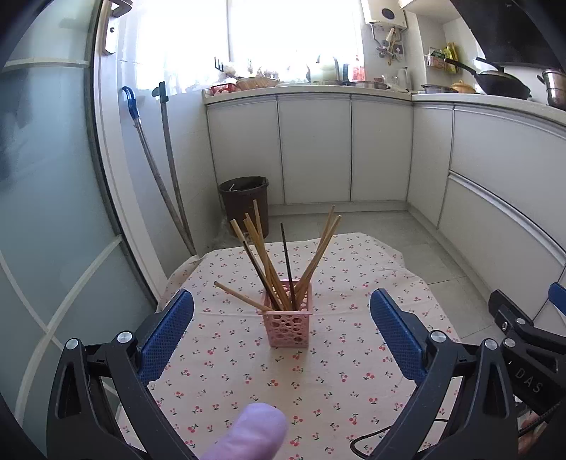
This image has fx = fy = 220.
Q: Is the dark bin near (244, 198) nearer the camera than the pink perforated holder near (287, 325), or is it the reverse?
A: pink perforated holder
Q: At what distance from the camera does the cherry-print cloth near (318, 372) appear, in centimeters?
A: 29.4
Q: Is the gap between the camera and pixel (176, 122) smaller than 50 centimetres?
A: No.
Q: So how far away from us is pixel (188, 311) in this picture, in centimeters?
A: 9.2
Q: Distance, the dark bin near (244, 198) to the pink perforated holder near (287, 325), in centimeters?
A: 77.7
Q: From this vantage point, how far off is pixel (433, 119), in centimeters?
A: 82.3
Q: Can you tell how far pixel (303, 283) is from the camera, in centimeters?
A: 33.7
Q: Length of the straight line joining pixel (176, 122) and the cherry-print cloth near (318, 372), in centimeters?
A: 97.4
